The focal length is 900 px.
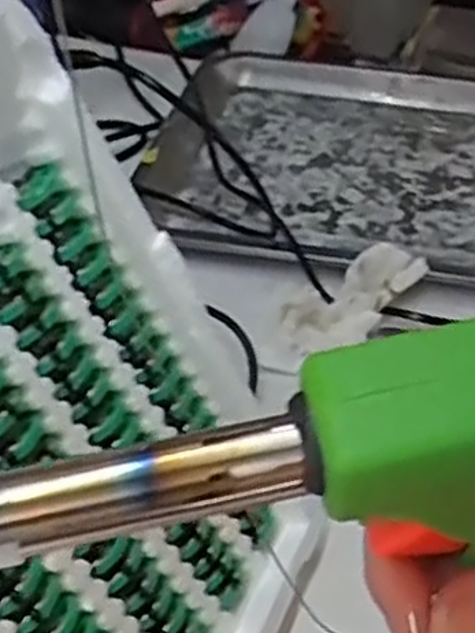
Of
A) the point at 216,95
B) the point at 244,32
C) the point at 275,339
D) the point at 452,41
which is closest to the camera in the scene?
the point at 275,339

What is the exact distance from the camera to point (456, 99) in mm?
709

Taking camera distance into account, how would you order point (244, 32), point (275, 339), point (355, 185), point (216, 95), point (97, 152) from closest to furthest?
point (97, 152), point (275, 339), point (355, 185), point (216, 95), point (244, 32)

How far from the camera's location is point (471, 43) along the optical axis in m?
0.929

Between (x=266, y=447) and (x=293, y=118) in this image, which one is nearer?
(x=266, y=447)

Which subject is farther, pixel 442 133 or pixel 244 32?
pixel 244 32

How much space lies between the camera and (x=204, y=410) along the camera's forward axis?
360mm

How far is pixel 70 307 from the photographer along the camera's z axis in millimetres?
314

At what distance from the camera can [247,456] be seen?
16.3 cm

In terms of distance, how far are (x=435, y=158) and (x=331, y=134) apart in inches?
3.24

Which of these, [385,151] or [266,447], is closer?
[266,447]

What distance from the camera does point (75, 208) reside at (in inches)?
12.74

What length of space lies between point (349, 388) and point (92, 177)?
0.185m

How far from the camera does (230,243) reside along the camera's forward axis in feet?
1.875

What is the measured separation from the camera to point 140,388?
1.102 feet

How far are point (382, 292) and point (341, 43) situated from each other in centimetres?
40.3

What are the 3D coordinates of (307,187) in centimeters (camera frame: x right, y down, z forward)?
(5.0, -9.1, 64.8)

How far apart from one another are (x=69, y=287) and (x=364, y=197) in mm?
367

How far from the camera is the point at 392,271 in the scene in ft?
1.765

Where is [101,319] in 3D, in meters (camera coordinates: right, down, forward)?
(-0.047, 0.002, 0.321)

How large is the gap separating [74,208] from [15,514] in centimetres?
17.8

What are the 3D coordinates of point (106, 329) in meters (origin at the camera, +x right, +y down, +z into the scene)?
(-0.047, 0.005, 0.327)
